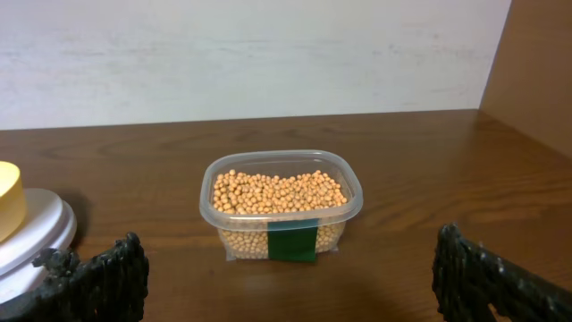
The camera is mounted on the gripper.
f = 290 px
What forward advance puts the fingertips level with the white scale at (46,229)? A rough figure will do.
158mm.
Horizontally speaking, is the white scale right of the tool tip? Return a boolean.
False
How far ahead, along the approach direction, is the small pale yellow-green round bowl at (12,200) from the gripper fingers? A rough figure will do.
156mm.
Could you work out how far sideways the hand must move to line up with the small pale yellow-green round bowl? A rough figure will do.
Left by 255mm.
